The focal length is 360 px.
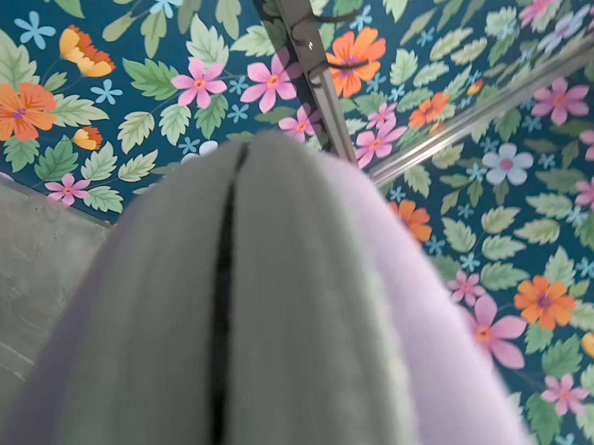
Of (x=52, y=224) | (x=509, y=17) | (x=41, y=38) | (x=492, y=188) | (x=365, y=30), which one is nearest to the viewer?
(x=41, y=38)

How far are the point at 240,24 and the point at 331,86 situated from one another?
157 mm

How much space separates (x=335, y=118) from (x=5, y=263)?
47.4cm

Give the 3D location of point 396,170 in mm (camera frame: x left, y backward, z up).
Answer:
(-222, -866, 112)

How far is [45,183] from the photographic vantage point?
448 mm

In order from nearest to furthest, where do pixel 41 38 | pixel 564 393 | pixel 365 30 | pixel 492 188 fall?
1. pixel 41 38
2. pixel 365 30
3. pixel 564 393
4. pixel 492 188

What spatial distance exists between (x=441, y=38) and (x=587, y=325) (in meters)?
0.537

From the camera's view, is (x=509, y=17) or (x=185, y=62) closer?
(x=185, y=62)

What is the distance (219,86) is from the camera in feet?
1.548

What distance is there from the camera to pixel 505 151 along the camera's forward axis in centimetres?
83.1

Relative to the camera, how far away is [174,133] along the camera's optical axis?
1.635ft

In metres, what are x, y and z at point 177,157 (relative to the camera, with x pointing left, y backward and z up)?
(0.185, -0.536, 0.093)

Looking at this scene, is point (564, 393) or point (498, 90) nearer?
point (564, 393)

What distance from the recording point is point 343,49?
51.4cm

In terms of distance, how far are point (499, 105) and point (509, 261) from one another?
1.051ft

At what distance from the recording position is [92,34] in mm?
340

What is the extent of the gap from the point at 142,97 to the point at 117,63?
52mm

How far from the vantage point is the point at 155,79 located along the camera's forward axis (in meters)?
0.416

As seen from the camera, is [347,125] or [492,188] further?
[492,188]

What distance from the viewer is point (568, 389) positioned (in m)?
0.690

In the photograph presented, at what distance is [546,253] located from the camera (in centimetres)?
75.6

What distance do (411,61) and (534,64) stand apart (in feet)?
1.214

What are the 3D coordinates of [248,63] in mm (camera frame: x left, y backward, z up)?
(66, -465, 194)
